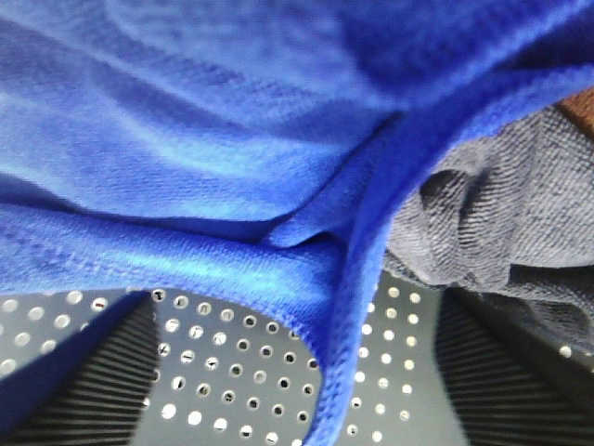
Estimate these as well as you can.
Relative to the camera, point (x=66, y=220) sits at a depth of 14.0 centimeters.
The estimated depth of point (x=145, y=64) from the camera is 8.1 centimeters.
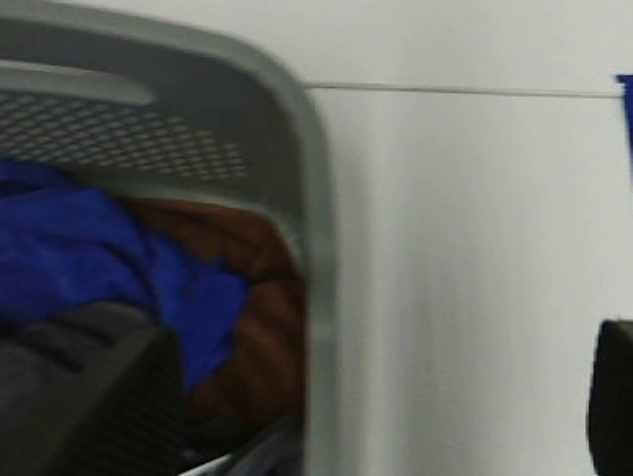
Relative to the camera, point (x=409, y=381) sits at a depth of 43.8 centimeters.
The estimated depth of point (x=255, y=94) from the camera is 31.2 centimeters.
